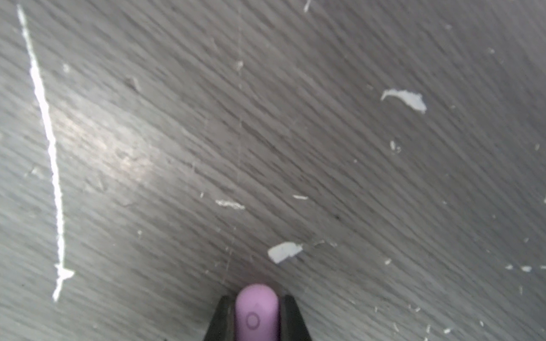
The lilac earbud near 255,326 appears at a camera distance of 0.086 metres.
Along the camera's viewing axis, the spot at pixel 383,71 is 0.085 metres out.
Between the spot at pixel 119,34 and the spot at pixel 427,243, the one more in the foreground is the spot at pixel 119,34.
